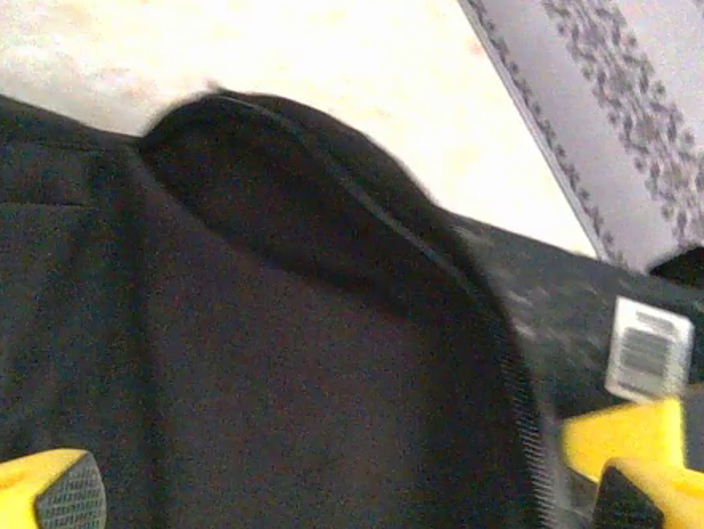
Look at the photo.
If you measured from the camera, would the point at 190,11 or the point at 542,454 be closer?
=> the point at 542,454
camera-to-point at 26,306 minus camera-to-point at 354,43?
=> about -332 millimeters
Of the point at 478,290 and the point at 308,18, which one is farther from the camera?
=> the point at 308,18
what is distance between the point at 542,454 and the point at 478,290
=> about 41 millimeters
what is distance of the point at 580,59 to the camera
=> about 709 millimeters
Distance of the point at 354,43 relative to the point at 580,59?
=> about 285 millimeters
